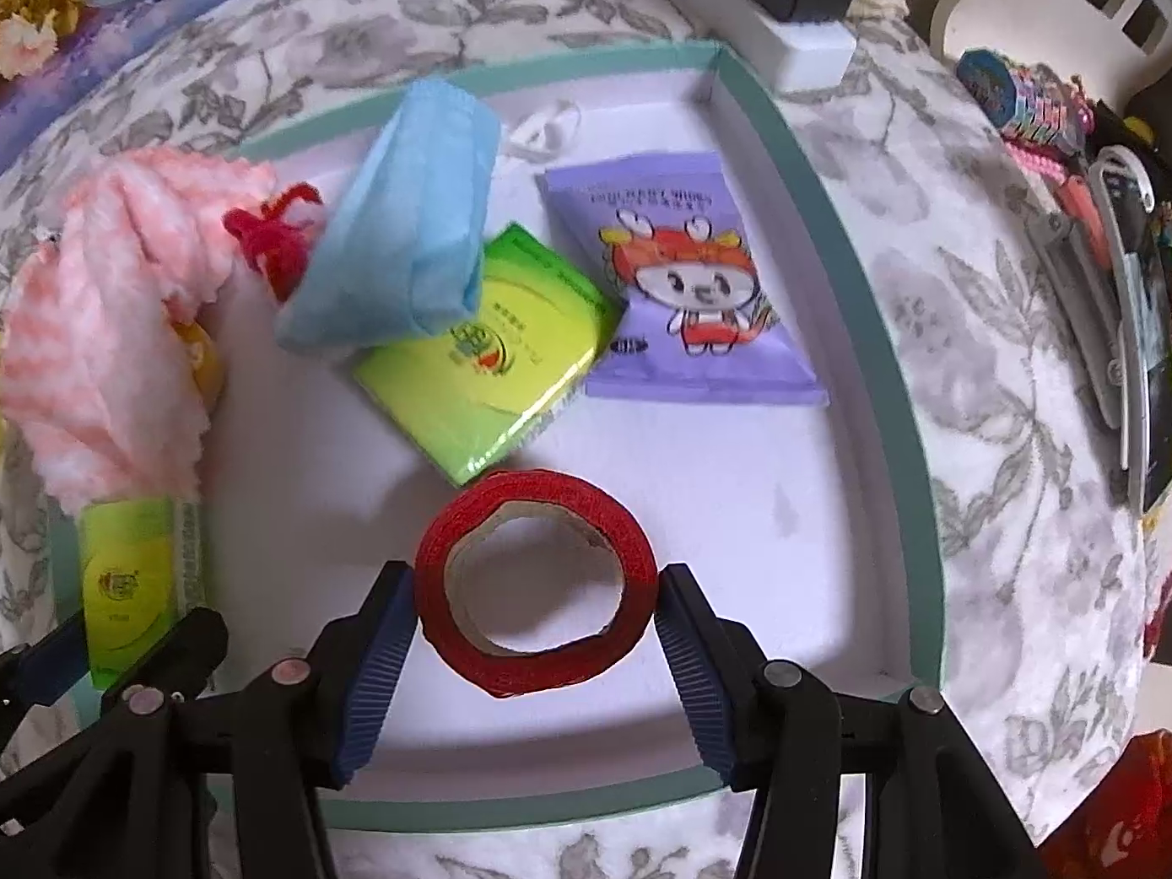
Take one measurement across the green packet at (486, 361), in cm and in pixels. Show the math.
True span ≈ 6.2 cm
Endpoints: (408, 434), (581, 273)
Apparent span = √((581 - 408)² + (434 - 273)²) = 236 px
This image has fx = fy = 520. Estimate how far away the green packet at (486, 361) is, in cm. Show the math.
Distance from the camera = focal length × true span / apparent span = 520 × 6.2 / 236 = 13.7 cm
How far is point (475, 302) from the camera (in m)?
0.11
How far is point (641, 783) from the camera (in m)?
0.12
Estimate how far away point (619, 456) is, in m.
0.15
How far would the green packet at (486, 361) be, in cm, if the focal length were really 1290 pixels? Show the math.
Distance from the camera = focal length × true span / apparent span = 1290 × 6.2 / 236 = 33.9 cm
